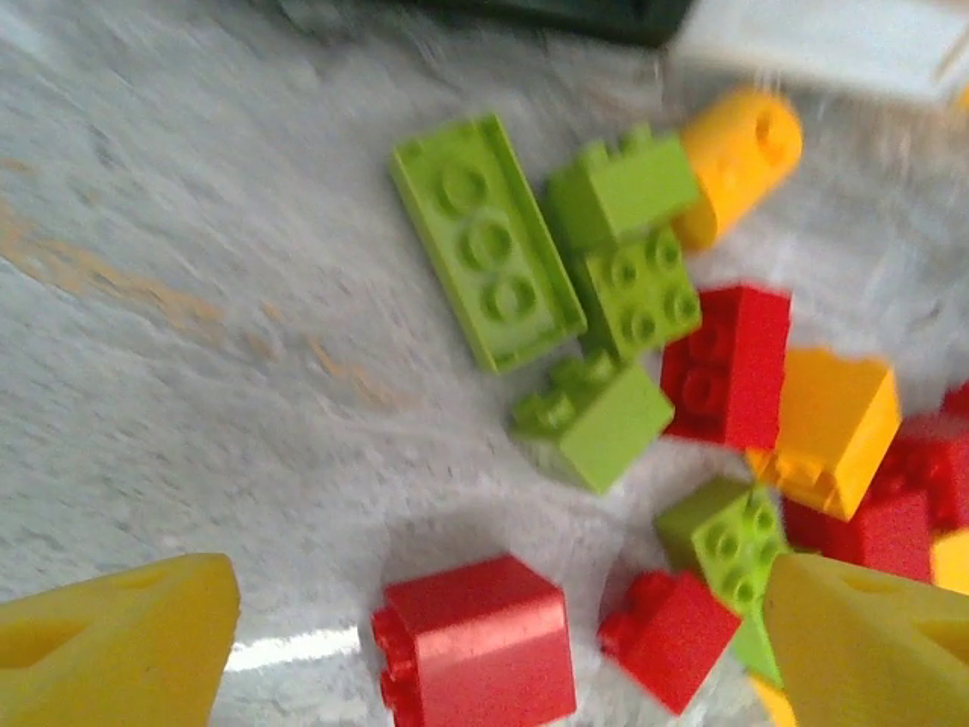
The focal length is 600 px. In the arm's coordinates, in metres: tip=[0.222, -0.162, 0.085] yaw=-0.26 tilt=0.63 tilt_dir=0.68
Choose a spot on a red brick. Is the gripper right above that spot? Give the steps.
Red brick: pixel (473, 636)
Where the gripper would land: (394, 508)
Error right in the picture ≈ 0.012 m
Error up in the picture ≈ -0.025 m
Picture right, in the arm's axes = (cos(yaw), sin(yaw)) = (cos(-0.26), sin(-0.26)) = (0.966, -0.257)
Picture up, in the arm's axes = (-sin(yaw), cos(yaw)) = (0.257, 0.966)
Move = error right × picture right + error up × picture up = 0.012 × (0.966, -0.257) + (-0.025) × (0.257, 0.966) = (0.005, -0.027) m
Goal = tip + move = (0.222, -0.162) + (0.005, -0.027) = (0.227, -0.189) m
Distance to move = √(0.005² + (-0.027)²) = 0.027 m
Lined up (within 0.02 m)? 0.027 ≥ 0.02, so no
